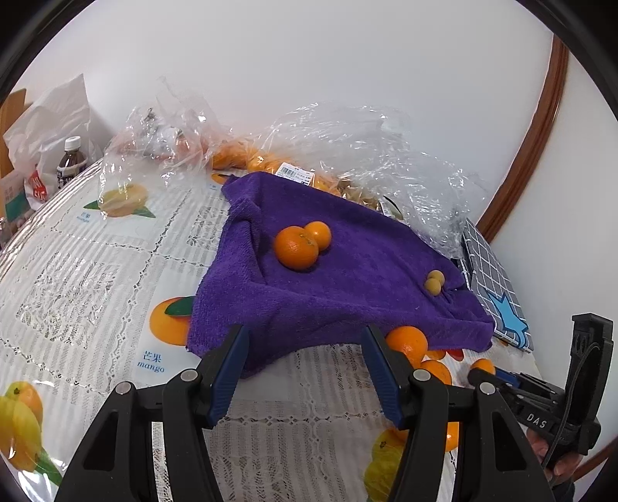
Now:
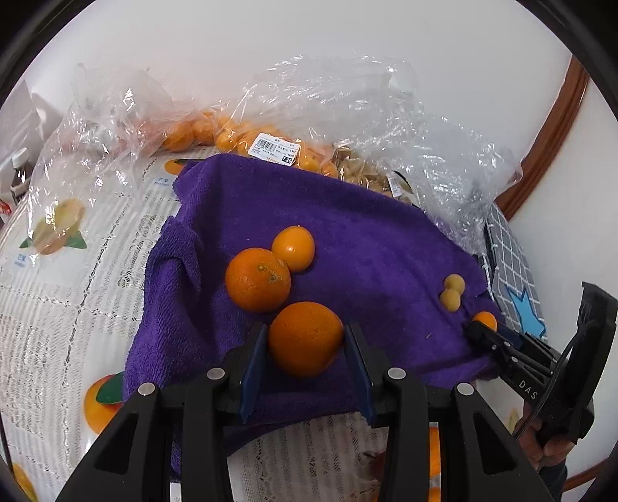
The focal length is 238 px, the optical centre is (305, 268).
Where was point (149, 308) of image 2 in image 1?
[224, 250]
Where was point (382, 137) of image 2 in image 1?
[376, 170]
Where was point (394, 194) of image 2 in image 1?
[385, 214]
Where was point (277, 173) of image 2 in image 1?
[301, 190]
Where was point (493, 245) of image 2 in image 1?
[470, 255]
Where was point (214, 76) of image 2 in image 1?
[246, 112]
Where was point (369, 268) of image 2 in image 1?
[368, 259]
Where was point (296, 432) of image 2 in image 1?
[325, 353]
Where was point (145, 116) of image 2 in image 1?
[201, 134]
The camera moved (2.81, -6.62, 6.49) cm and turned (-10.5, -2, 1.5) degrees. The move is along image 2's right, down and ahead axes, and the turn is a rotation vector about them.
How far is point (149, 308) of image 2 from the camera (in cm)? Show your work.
Match in image 1: (224, 250)
Lens distortion: too large to triangulate
Depth ≈ 10.3 cm
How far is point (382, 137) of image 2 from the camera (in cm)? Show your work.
Match in image 1: (376, 170)
Lens distortion: too large to triangulate
Depth ≈ 29.6 cm
